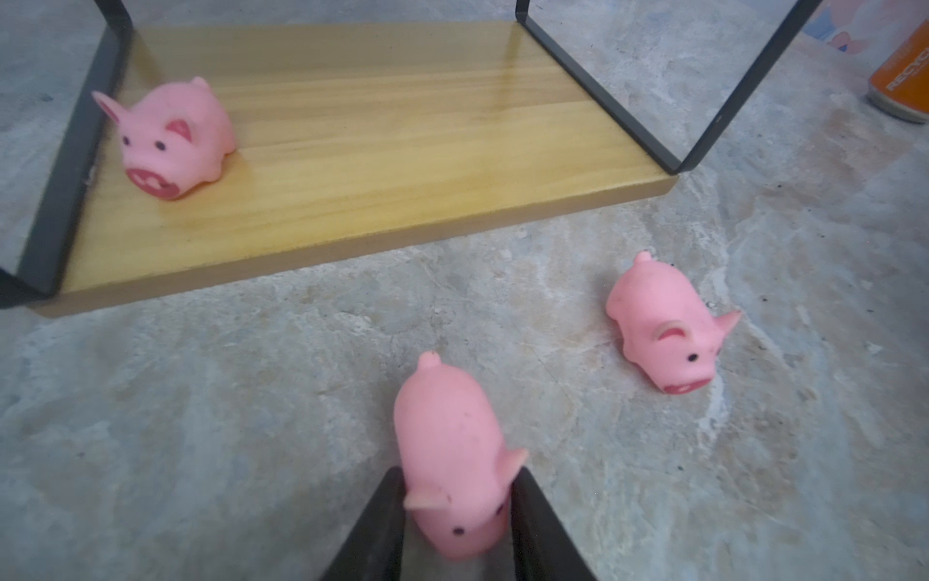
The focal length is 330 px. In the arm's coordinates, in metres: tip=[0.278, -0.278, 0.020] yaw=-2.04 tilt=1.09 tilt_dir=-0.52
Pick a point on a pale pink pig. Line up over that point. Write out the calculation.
Pale pink pig: at (453, 453)
Spot straight below the gripper: (454, 485)
Error right in the image ~ -0.001 m
Error up in the image ~ 0.005 m
Image right, in the arm's axes = (cos(yaw), sin(yaw)) = (cos(-2.04), sin(-2.04)) = (-0.452, -0.892)
Image up, in the arm's axes = (-sin(yaw), cos(yaw)) = (0.892, -0.452)
Move = error right * image right + error up * image up = -0.001 * (-0.452, -0.892) + 0.005 * (0.892, -0.452) = (0.005, -0.001) m
Target = tip + move = (0.278, -0.278) + (0.005, -0.001) = (0.283, -0.279) m
Distance to move = sqrt(0.005**2 + (-0.001)**2) = 0.005 m
Lined up before the move (within 0.02 m)? 0.005 < 0.02, so yes
